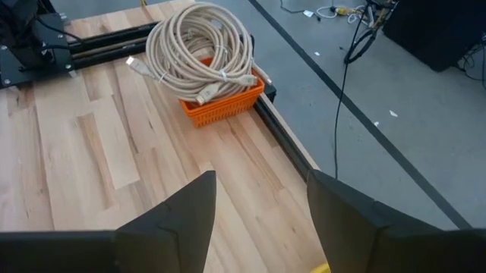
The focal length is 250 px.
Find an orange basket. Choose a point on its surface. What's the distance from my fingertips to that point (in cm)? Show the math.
Where the fingertips would meet: at (265, 180), depth ≈ 10.9 cm
Orange basket: at (215, 111), depth ≈ 44.3 cm
Forward = object depth - fingertip depth = 44.3 - 10.9 = 33.4 cm
Right of the fingertips ≈ -5.8 cm
Down from the fingertips ≈ -6.8 cm
Distance = sqrt(forward^2 + right^2 + down^2) = sqrt(33.4^2 + (-5.8)^2 + (-6.8)^2) = 34.6 cm
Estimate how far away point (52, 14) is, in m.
0.569
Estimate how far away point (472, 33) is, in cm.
165.0
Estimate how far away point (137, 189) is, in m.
0.402
